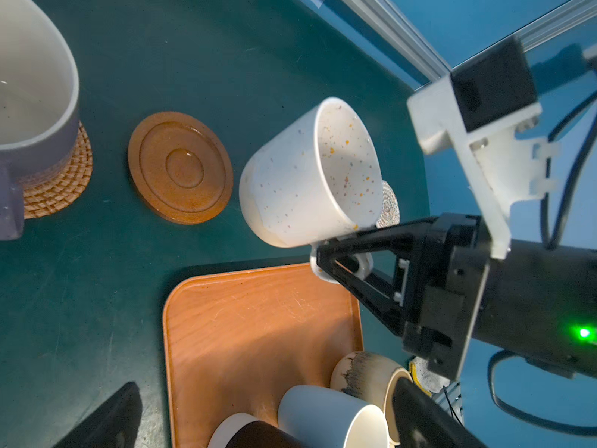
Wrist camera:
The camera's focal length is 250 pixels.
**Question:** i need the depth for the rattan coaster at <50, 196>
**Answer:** Estimated at 7.6 in.

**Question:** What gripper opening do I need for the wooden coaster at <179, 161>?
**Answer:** Looks like 4.0 in.

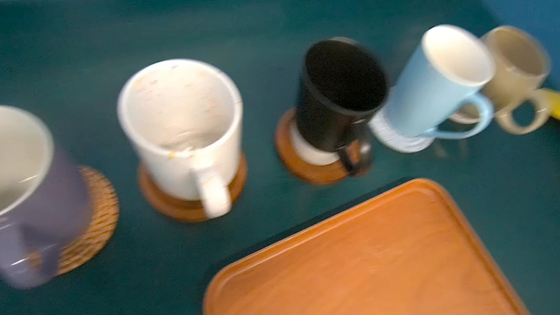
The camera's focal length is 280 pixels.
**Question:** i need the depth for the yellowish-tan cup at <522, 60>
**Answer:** Estimated at 14.7 in.

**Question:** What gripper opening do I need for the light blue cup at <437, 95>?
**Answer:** Looks like 4.1 in.

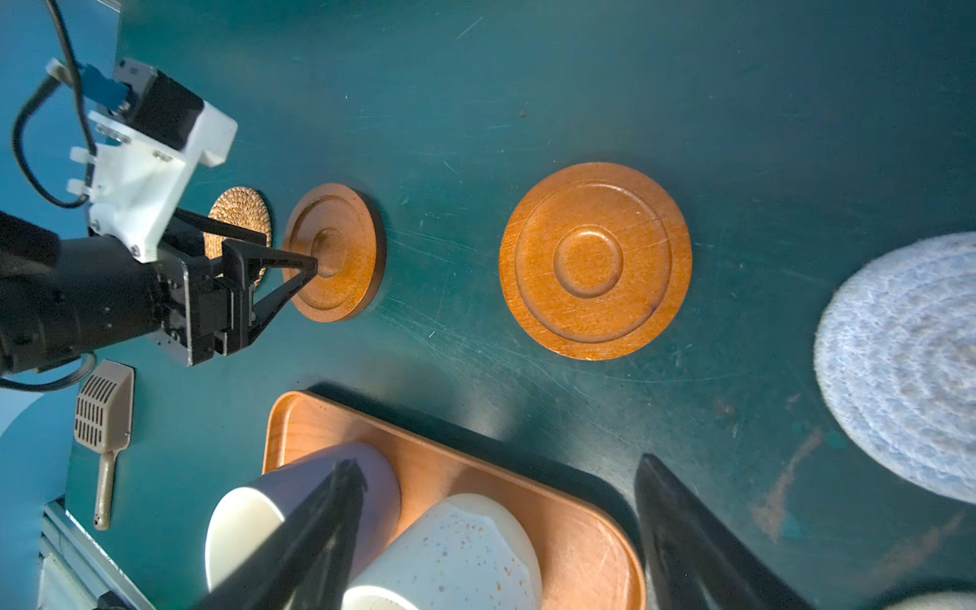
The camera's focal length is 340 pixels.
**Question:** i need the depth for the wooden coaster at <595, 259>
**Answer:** Estimated at 8.1 in.

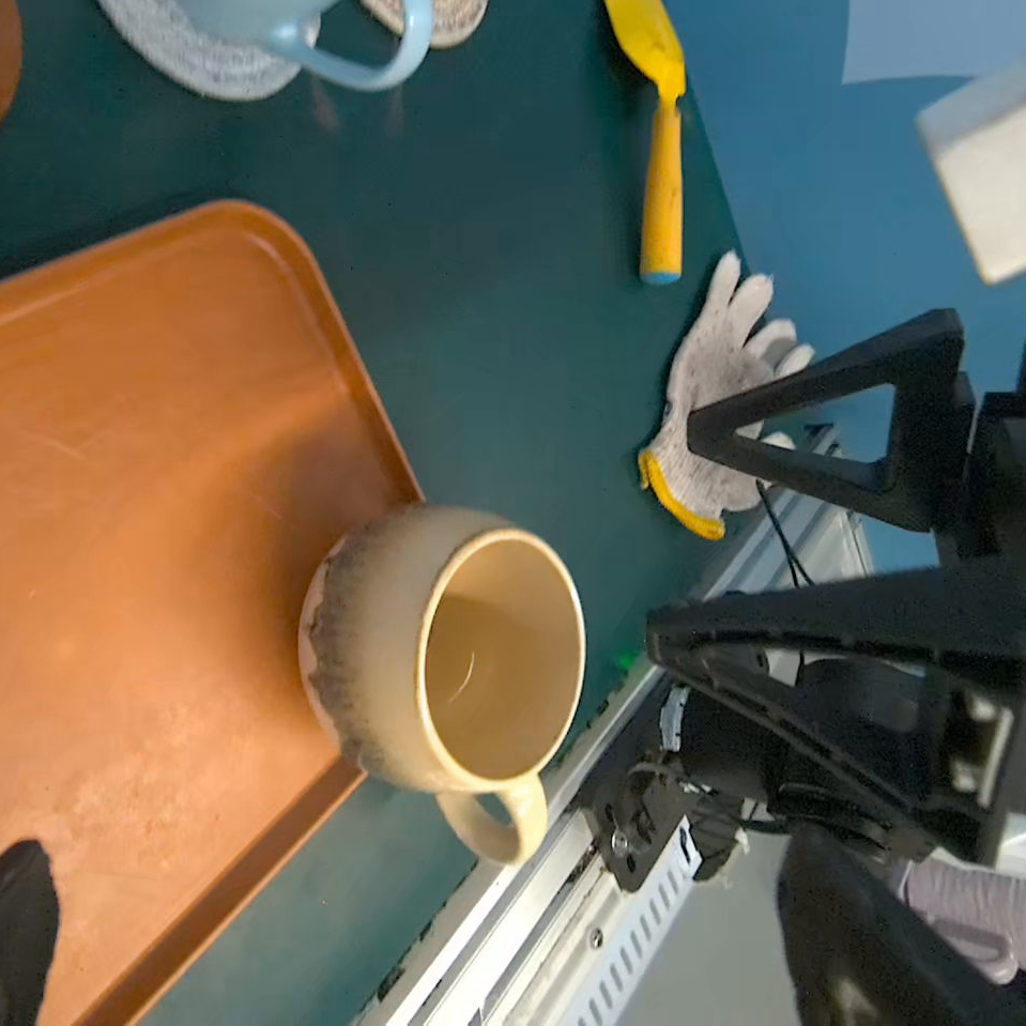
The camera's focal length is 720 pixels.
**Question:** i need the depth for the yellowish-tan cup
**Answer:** Estimated at 11.7 in.

